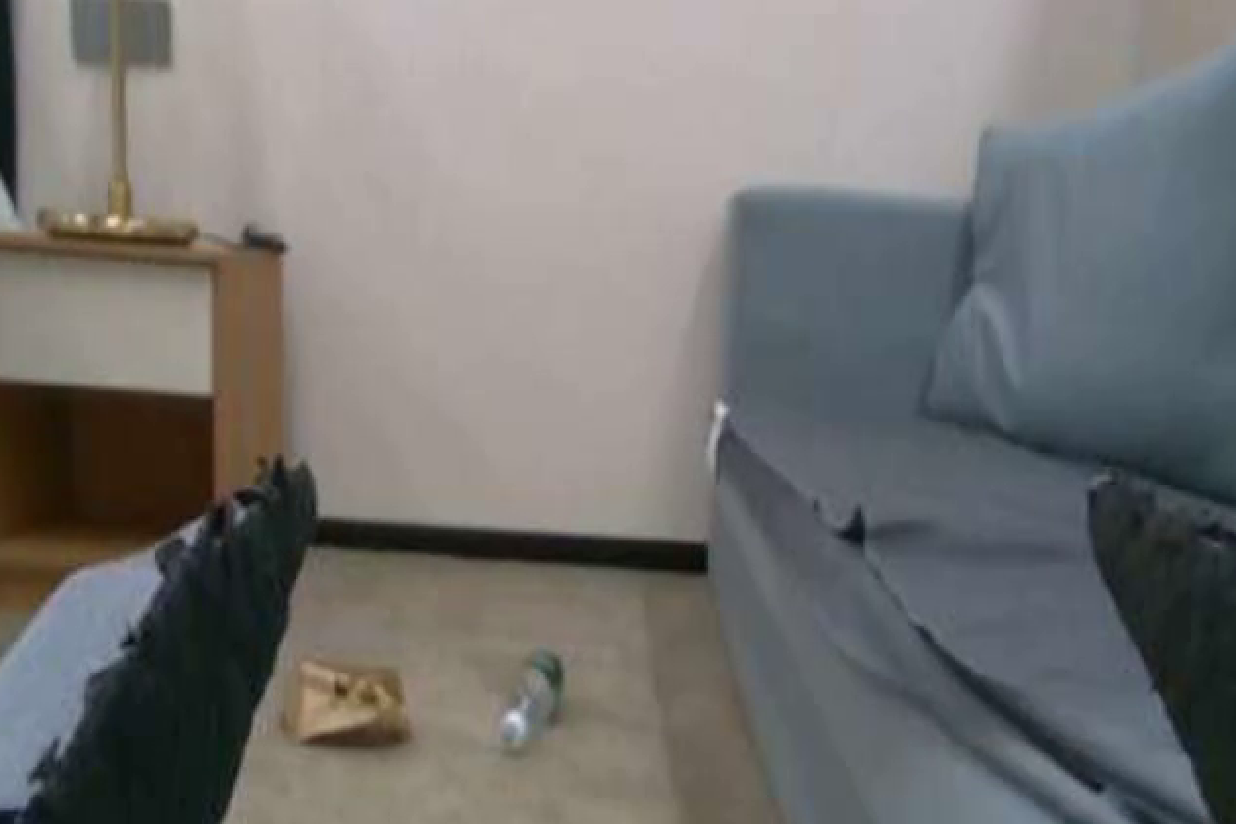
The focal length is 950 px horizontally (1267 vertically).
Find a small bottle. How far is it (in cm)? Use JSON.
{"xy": [530, 713], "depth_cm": 125.7}
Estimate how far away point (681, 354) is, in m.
1.865
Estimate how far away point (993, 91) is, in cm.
182.2
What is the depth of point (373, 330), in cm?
182.5
